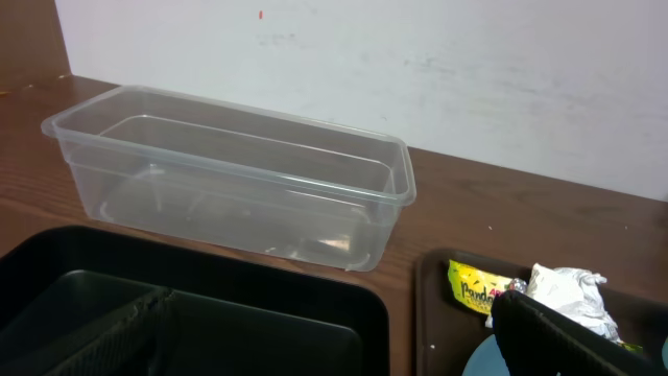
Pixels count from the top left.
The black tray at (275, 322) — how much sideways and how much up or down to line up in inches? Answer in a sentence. You point straight at the black tray at (275, 322) after moving 1.9 inches to the left and 5.5 inches down.
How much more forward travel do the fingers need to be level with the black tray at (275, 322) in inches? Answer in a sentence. The remaining forward travel before the fingers are even with the black tray at (275, 322) is 4.8 inches.
